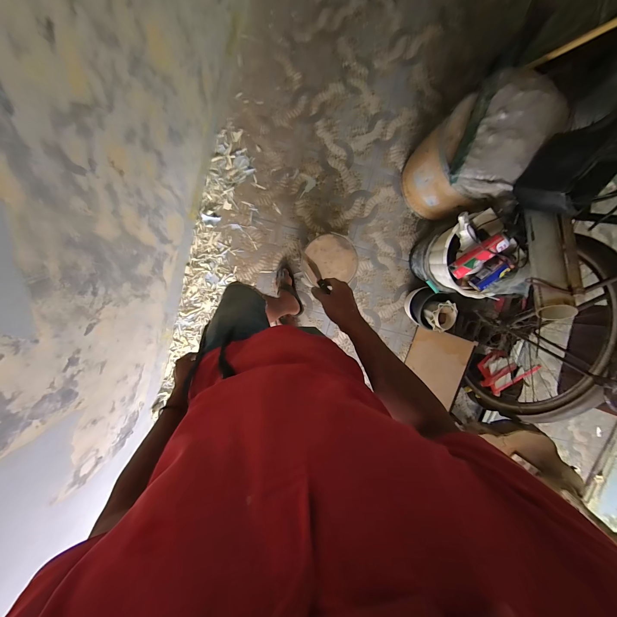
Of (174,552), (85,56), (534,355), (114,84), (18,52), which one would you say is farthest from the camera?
(534,355)

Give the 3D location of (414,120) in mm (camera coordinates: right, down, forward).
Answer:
(531, -943, 1303)

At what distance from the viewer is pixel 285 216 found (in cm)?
134.2

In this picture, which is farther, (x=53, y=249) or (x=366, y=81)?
(x=366, y=81)

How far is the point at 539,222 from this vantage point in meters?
0.90

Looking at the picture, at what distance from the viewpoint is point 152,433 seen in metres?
0.47

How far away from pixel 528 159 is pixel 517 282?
0.41m

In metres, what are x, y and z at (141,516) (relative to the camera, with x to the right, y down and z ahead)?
(-0.128, 0.159, 0.199)

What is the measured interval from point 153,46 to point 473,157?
105.2 cm

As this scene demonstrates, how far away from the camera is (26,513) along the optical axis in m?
0.69

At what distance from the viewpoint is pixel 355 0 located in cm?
125.6

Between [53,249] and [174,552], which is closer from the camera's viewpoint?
[174,552]

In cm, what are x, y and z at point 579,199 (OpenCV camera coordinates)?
(85.9, -34.4, 82.4)

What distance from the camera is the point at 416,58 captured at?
1261 mm

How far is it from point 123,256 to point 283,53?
1188mm

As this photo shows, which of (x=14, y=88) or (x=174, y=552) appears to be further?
(x=14, y=88)

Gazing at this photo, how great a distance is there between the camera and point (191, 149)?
1.08 meters

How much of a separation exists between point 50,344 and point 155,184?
59.0cm

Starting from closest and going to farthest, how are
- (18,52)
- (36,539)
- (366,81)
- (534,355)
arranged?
(18,52)
(36,539)
(534,355)
(366,81)

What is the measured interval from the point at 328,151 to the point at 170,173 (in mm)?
746

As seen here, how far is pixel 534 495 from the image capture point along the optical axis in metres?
0.21

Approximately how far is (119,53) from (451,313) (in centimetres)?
145.7

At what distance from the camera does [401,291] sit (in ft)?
4.66
